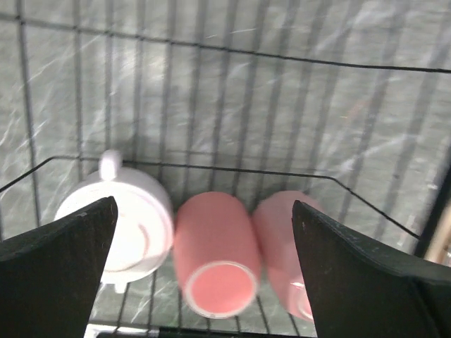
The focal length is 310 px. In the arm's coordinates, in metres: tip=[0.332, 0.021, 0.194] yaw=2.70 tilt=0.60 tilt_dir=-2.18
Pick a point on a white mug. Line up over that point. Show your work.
White mug: pixel (143, 236)
Spot straight below the gripper: (191, 137)
Gap right in the image ~ -0.046 m
Gap up in the image ~ -0.077 m
Image right, in the arm's axes = (cos(yaw), sin(yaw)) = (cos(2.70), sin(2.70)) = (-0.904, 0.427)
Image up, in the arm's axes = (-sin(yaw), cos(yaw)) = (-0.427, -0.904)
Move = gap right * image right + gap up * image up = -0.046 * (-0.904, 0.427) + (-0.077) * (-0.427, -0.904) = (0.074, 0.050) m
Target = tip + move = (0.332, 0.021) + (0.074, 0.050) = (0.406, 0.071) m
Distance to move = sqrt(0.074**2 + 0.050**2) = 0.089 m
Lined up already (within 0.02 m)? 0.089 >= 0.02, so no
